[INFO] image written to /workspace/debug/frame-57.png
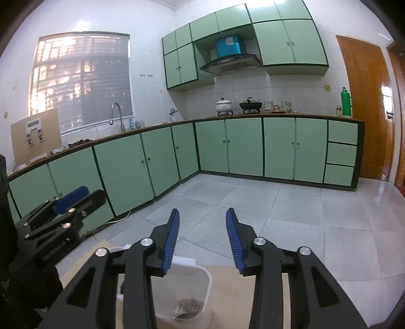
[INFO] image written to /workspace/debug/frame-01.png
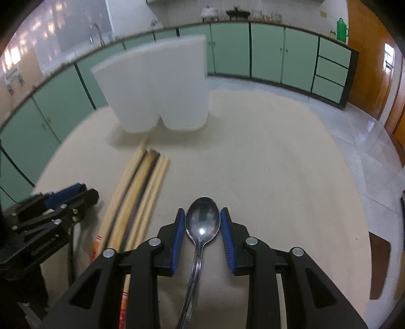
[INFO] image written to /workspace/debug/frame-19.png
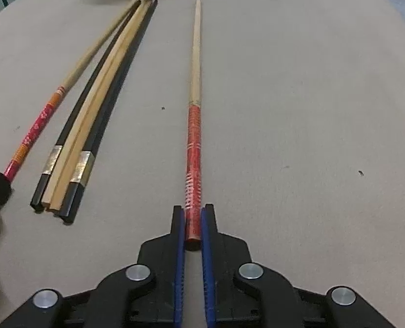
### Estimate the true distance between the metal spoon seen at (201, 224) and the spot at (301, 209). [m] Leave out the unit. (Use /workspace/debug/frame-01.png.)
0.10

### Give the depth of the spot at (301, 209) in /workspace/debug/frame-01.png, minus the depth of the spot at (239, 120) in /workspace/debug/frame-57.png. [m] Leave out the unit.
-1.58

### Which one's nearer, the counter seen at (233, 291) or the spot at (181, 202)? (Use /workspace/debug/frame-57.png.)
counter seen at (233, 291)

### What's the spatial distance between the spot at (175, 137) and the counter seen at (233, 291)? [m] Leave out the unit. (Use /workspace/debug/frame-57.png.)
1.77

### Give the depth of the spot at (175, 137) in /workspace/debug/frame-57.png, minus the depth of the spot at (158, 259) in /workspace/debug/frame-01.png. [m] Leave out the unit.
1.75

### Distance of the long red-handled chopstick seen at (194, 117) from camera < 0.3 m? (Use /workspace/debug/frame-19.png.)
Yes.

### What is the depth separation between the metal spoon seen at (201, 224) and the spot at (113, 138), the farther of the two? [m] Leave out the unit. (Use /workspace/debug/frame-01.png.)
0.11

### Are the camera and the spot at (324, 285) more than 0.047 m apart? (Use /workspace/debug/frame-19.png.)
Yes.

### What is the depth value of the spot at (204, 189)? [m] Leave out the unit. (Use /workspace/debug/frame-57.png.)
1.80

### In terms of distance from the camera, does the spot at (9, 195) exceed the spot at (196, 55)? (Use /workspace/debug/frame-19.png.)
No.

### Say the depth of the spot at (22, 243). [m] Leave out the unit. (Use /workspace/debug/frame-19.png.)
0.13

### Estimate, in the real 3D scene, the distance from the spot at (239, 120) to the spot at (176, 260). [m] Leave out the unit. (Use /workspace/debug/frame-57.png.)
1.76

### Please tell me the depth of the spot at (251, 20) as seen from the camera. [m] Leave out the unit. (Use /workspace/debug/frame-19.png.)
0.23

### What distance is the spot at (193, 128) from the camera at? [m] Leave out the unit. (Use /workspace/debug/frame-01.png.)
0.21

